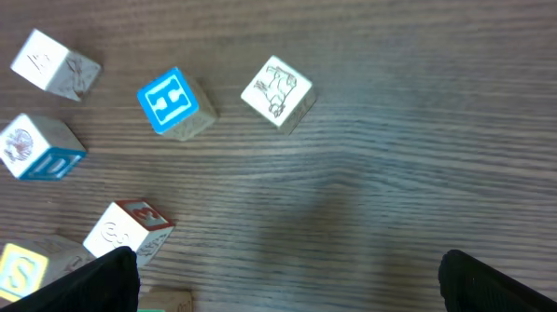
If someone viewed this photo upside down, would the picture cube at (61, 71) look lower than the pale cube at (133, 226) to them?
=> yes
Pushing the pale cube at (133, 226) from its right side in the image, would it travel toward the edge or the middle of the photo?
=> the edge
